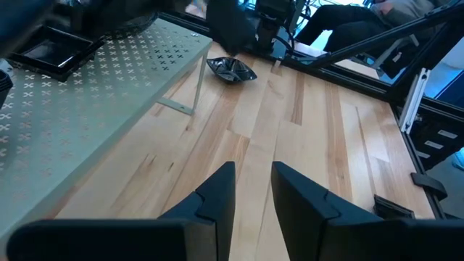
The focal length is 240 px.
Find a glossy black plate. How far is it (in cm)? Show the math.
Location: (233, 71)
Edge pixels: (212, 70), (251, 70)
Size in the image = 251 - 212 = 39 px
Physical size ≈ 8.4 cm
Distance from the camera = focal length × physical size / size in the image = 240 × 8.4 / 39 = 51.7 cm
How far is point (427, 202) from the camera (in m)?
0.39
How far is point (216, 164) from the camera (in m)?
0.34
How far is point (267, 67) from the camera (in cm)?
58.0
